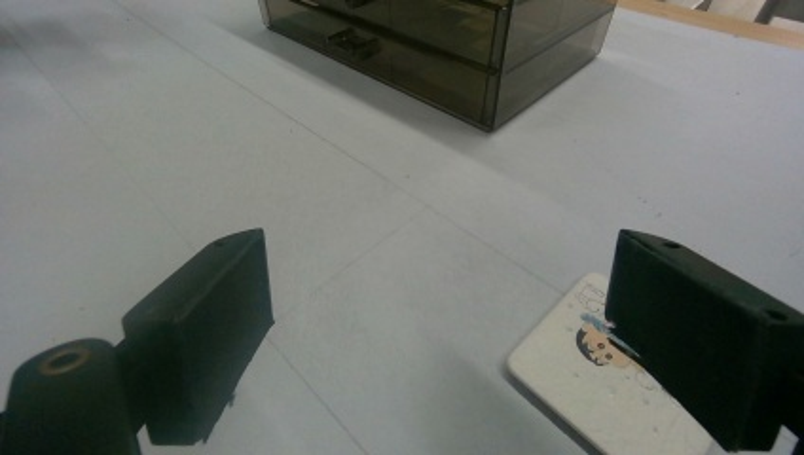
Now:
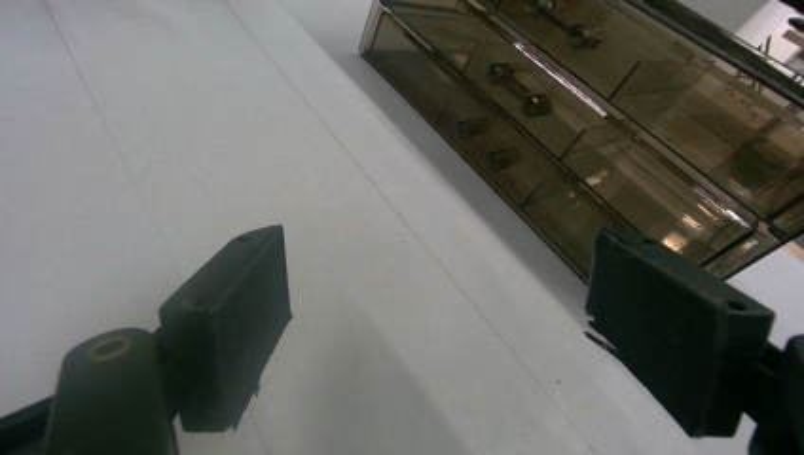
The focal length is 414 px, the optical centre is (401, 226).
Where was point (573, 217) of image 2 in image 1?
[420, 67]
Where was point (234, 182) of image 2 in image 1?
[172, 135]
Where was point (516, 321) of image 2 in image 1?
[381, 153]
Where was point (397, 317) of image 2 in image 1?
[284, 173]
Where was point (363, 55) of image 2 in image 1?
[269, 28]
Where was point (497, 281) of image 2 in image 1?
[369, 134]
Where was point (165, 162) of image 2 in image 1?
[129, 137]
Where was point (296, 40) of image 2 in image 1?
[217, 38]
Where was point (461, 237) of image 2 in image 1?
[342, 117]
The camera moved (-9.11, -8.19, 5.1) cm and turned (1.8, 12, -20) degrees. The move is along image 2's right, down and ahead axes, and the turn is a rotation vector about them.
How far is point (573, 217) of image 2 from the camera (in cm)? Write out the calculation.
Match in image 1: (420, 67)
Lens distortion: small
Corrected for the turn = (420, 67) rotated by (-1.8, -12, 20) degrees = (386, 83)
Shift in x = 386 − 573 = -187 px
Pixels from centre = 386 − 401 = -15 px
Depth = (focal length × move right − pixels from centre × move ahead) ÷ shift = (414 × (-9.11) − (-15) × 5.1) ÷ (-187) = (-3771.54 − (-76.5)) ÷ (-187) = -3695.04 ÷ (-187) = 19.8 cm
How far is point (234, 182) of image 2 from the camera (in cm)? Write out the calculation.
Match in image 1: (172, 135)
Lens distortion: small
Corrected for the turn = (172, 135) rotated by (-1.8, -12, 20) degrees = (99, 38)
Shift in y = 38 − 182 = -144 px
Pixels from centre = 38 − 226 = -188 px
Depth = (focal length × move down − pixels from centre × move ahead) ÷ shift = (414 × (-8.19) − (-188) × 5.1) ÷ (-144) = (-3390.66 − (-958.8)) ÷ (-144) = -2431.86 ÷ (-144) = 16.9 cm
